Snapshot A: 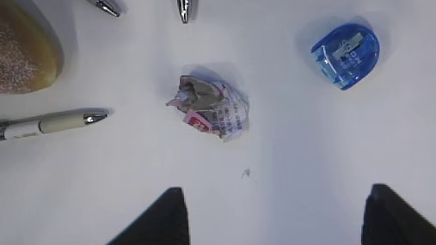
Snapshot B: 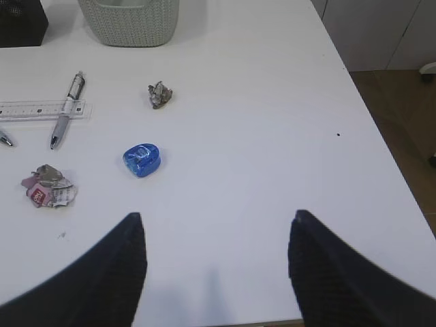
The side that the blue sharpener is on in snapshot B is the left.
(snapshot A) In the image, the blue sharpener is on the right.
